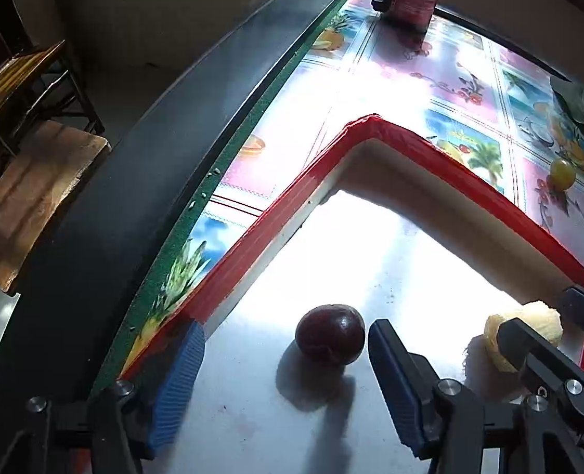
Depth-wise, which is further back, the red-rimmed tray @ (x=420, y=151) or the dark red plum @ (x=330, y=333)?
The red-rimmed tray.
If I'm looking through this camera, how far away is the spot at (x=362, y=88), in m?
0.216m.
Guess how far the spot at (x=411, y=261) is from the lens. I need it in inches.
6.0in.
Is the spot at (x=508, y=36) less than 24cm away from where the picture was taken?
Nope.
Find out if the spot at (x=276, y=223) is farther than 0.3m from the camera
Nope.
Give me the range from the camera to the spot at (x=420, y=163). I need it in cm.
16.2cm.
